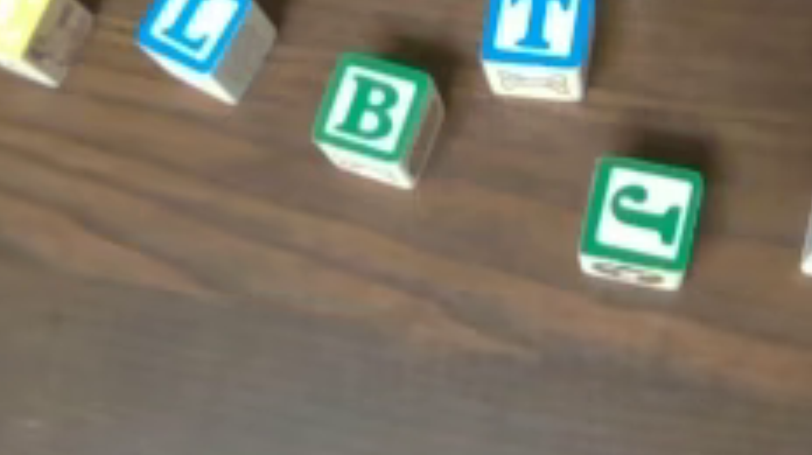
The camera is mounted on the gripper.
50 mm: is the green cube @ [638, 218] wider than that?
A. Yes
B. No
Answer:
B. No
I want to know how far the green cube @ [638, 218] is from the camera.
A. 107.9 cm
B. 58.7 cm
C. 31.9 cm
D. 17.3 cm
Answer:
C. 31.9 cm
